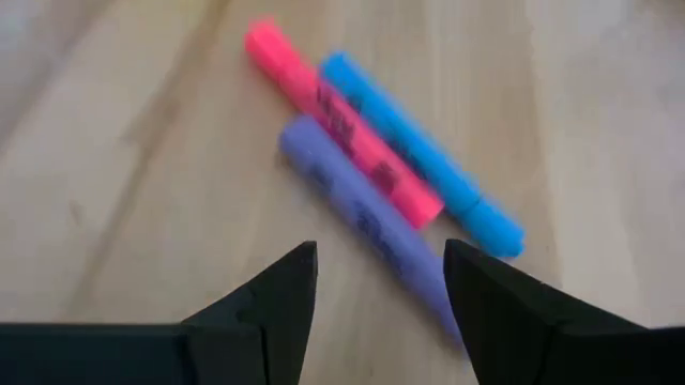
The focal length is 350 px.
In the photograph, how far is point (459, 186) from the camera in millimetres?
150

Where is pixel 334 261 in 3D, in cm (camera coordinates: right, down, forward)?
(-0.4, 2.7, 13.9)

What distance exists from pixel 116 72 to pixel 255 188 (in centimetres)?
8.2

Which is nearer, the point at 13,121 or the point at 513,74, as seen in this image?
the point at 13,121

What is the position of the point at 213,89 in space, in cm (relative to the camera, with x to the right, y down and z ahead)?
(-6.0, -4.8, 16.0)

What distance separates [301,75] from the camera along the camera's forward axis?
153 mm

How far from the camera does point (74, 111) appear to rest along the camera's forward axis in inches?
5.41

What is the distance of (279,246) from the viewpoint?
0.135m

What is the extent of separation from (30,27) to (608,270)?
0.293 metres

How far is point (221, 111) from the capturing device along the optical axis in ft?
0.509

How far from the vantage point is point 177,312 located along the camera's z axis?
0.381 ft

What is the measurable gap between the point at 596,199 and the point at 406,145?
126 millimetres

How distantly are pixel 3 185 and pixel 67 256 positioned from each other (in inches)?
1.39

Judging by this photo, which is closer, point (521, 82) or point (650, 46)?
point (521, 82)

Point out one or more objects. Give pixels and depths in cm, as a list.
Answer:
- purple highlighter (364, 224): 13.3 cm
- blue highlighter (422, 155): 15.2 cm
- pink highlighter (343, 122): 14.7 cm

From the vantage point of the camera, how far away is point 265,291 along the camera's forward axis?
0.231 feet

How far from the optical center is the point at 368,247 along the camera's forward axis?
14.5 centimetres

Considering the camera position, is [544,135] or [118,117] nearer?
[118,117]
